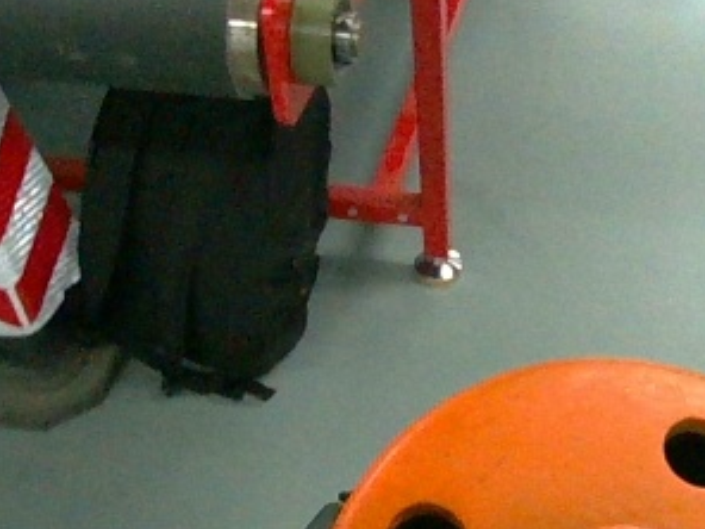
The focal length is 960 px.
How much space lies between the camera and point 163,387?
1422 mm

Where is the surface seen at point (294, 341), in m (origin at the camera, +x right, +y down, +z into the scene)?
(-0.084, 0.119, 1.454)

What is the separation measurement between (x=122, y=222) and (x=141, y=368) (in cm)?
26.0

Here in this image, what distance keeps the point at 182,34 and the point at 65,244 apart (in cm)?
86.9

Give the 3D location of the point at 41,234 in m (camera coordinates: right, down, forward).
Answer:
(-0.432, -0.040, 1.387)

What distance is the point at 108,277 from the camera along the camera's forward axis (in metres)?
1.354

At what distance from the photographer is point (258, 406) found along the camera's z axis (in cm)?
138.2

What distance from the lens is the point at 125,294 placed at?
1373mm

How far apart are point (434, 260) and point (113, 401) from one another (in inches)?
21.02

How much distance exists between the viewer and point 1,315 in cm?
136.2

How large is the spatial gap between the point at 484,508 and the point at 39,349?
143.1 cm

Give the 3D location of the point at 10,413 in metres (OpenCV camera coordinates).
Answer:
(-0.478, 0.212, 1.388)

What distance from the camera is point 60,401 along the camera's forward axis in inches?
54.67

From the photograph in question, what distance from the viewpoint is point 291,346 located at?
145.2 cm

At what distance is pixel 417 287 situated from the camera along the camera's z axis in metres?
1.545

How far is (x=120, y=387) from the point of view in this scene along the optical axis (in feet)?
4.704

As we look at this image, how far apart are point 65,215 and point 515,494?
1.439 metres
